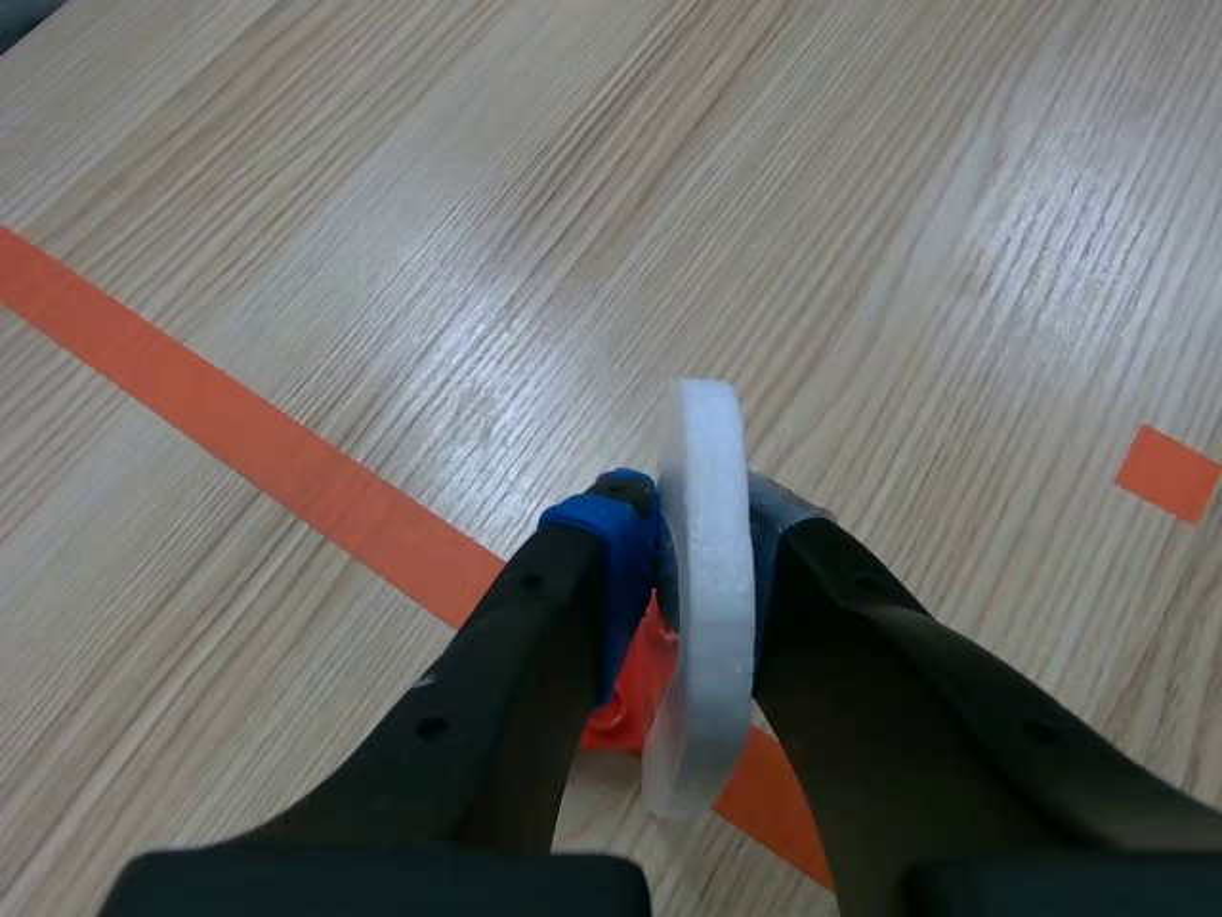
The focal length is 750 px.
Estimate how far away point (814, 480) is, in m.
0.188
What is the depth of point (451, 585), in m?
0.185
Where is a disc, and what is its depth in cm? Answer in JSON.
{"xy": [705, 595], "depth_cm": 11.1}
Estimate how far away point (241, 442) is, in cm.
20.4
